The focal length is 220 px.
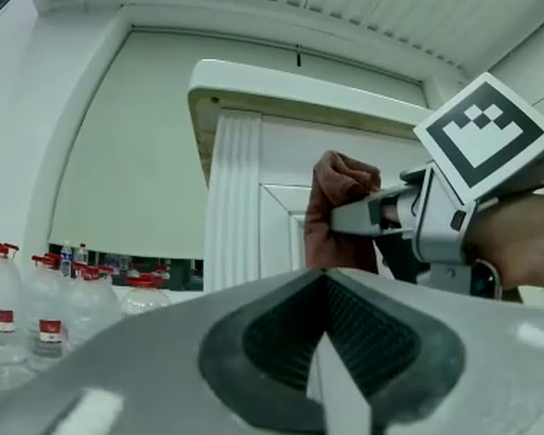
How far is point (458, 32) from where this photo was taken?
1.349 m

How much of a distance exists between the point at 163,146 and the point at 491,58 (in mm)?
4010

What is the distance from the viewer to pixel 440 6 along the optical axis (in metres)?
1.121

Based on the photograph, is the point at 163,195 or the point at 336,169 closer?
the point at 336,169

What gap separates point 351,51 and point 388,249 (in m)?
2.498

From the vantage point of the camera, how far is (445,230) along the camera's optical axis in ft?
0.329

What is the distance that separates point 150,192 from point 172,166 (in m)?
0.221

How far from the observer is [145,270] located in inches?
51.89

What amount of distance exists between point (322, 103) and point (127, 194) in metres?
1.505

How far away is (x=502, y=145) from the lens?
67 mm

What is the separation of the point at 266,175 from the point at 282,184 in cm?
2.0

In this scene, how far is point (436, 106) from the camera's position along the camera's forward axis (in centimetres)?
186.9

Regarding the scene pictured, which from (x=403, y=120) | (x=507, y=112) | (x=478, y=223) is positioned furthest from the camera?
(x=403, y=120)

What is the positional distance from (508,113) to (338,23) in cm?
250.8

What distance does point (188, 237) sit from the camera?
4.519ft

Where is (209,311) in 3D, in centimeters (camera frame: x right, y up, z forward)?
(-2.3, -3.4, 8.1)

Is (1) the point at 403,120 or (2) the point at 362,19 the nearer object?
(1) the point at 403,120

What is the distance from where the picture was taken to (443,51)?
1684mm

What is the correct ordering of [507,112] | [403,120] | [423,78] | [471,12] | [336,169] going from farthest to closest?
[423,78], [471,12], [403,120], [336,169], [507,112]

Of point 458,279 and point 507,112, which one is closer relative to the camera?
point 507,112

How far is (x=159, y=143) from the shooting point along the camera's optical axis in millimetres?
1444

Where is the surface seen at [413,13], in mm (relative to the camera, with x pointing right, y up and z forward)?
(1438, 2107, 1316)

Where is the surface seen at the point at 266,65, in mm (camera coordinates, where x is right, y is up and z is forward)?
(-106, 1366, 1692)
